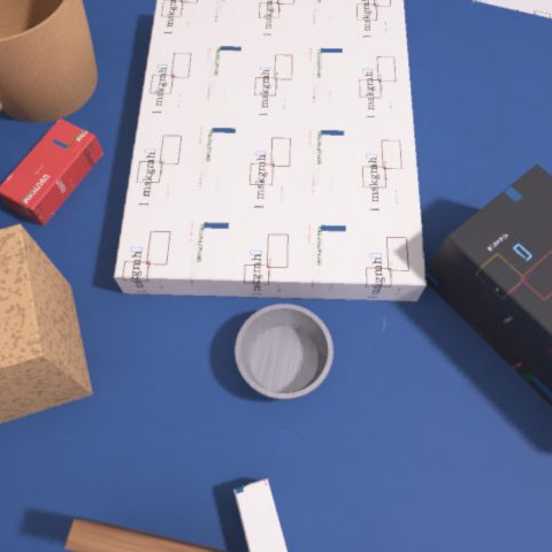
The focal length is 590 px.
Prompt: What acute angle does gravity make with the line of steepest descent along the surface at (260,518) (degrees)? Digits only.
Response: 90

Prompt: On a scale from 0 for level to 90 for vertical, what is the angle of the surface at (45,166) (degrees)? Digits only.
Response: 0

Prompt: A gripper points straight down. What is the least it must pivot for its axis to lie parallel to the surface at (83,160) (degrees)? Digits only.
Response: 1

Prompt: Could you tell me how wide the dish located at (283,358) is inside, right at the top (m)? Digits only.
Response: 0.046

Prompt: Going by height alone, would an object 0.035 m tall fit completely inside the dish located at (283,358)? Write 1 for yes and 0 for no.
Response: 0

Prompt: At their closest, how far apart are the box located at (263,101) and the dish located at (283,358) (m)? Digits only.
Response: 0.012

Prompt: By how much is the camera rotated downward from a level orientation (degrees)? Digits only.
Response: 66

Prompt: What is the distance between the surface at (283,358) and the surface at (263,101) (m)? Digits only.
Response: 0.163

